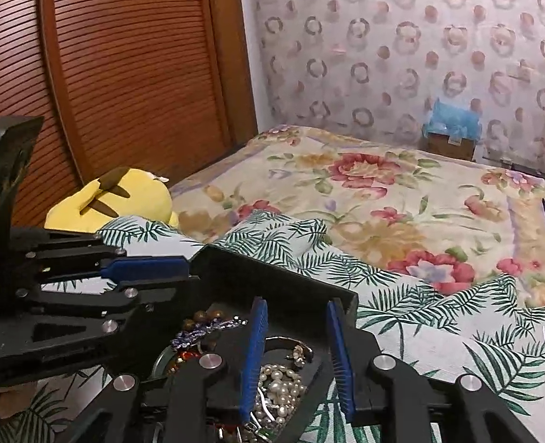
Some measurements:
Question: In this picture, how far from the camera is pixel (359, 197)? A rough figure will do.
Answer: 35 inches

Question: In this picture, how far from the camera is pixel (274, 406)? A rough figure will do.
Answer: 6 inches

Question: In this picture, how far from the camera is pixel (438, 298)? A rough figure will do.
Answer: 19 inches

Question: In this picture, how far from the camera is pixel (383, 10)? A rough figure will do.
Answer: 53 inches

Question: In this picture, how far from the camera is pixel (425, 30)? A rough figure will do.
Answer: 51 inches

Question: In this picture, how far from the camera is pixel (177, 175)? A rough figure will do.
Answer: 45 inches

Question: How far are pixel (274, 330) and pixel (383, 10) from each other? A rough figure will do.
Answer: 77 inches

